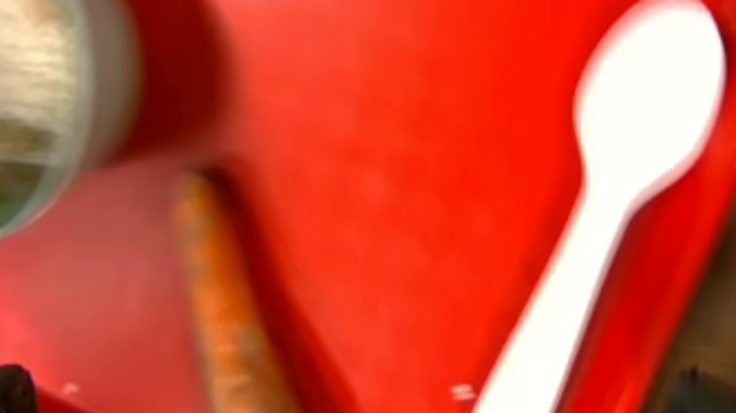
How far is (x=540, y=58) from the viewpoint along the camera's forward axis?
0.704 ft

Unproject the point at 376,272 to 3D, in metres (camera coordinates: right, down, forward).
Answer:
(0.003, 0.022, 0.250)

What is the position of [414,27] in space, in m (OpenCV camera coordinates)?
(0.015, -0.057, 0.224)

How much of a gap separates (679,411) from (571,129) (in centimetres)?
13.5

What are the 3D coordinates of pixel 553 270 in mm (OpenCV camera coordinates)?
(56, 19, 223)

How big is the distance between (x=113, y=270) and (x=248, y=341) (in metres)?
0.07

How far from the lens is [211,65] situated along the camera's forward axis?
24.9 centimetres

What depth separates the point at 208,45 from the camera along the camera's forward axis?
0.25m

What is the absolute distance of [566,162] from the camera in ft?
0.72

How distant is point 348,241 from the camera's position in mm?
250

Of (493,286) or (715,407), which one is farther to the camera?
(493,286)

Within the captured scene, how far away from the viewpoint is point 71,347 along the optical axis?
30.3 cm

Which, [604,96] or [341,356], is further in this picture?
[341,356]

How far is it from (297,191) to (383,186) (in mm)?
32

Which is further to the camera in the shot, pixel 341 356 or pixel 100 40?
pixel 341 356

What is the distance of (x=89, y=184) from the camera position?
0.28 m

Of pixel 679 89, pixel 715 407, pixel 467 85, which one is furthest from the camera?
pixel 467 85

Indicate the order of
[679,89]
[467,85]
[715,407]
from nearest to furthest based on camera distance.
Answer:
[715,407], [679,89], [467,85]

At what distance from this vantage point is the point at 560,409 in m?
0.24

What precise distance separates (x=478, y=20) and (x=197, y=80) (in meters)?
0.10

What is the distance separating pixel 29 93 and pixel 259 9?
0.297 ft

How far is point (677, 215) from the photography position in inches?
8.32

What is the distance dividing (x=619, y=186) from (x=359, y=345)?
10.6 cm
